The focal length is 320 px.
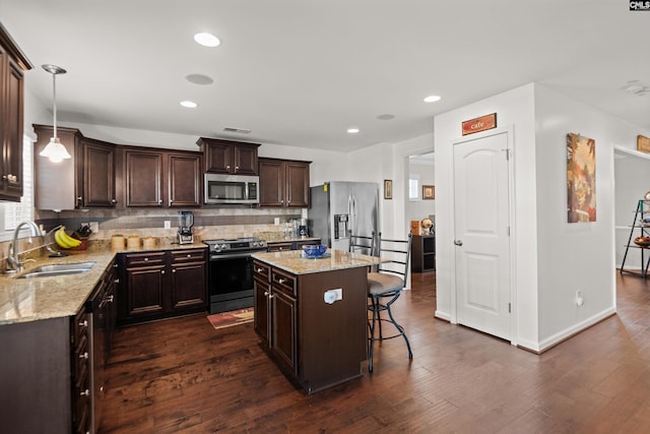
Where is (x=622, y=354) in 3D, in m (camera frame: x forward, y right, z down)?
(2.87, 2.70, 1.25)

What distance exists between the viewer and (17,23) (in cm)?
194

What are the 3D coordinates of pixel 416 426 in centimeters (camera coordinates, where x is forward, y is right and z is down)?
(191, 56, 127)

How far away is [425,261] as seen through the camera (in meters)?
6.70

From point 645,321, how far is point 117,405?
5403 mm

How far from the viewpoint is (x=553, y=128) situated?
122 inches

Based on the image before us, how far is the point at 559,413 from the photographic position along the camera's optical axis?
6.67ft

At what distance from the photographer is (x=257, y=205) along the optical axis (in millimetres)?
4969

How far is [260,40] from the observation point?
2158mm

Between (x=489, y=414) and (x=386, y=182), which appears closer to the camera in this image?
(x=489, y=414)

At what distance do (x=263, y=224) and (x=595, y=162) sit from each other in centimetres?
455

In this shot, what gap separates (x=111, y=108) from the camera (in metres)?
3.48

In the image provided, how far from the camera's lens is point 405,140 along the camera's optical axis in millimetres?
5250

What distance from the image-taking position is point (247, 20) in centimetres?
195

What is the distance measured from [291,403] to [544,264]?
259cm

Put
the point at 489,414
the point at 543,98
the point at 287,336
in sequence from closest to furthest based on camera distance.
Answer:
the point at 489,414
the point at 287,336
the point at 543,98

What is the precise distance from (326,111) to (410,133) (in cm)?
167

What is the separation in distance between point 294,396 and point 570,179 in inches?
133

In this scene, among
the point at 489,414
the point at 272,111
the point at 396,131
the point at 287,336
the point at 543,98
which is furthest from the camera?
the point at 396,131

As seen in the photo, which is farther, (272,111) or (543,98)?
(272,111)

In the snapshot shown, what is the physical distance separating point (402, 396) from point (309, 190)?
374 centimetres

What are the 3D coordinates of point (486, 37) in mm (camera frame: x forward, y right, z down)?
(2141, 1100, -1221)

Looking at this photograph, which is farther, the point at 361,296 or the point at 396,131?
the point at 396,131
